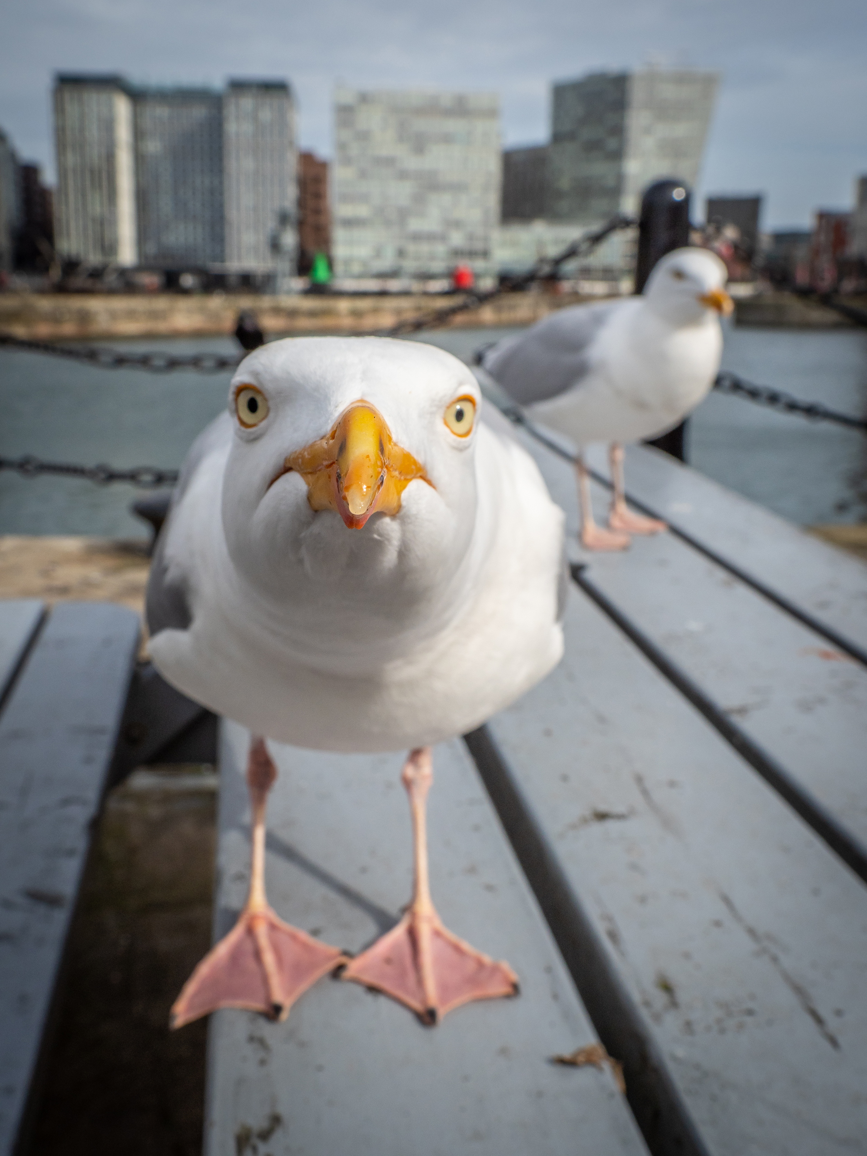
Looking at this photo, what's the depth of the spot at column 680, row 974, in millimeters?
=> 813 millimeters
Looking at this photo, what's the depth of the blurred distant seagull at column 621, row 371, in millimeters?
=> 1621 millimeters
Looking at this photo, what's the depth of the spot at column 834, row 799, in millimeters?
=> 921 millimeters
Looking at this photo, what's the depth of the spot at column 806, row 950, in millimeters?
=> 823 millimeters
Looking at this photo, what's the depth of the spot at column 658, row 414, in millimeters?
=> 1618 millimeters
